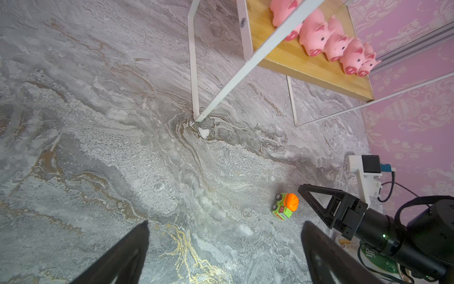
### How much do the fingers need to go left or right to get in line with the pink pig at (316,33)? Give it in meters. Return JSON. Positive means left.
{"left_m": -0.099}

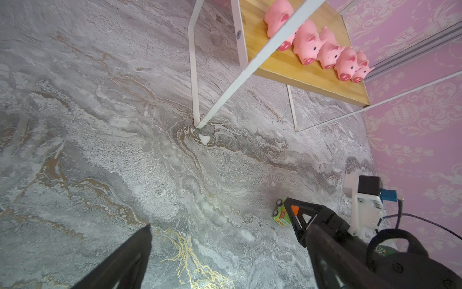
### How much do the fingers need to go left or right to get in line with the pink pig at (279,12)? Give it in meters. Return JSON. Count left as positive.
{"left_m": -0.052}

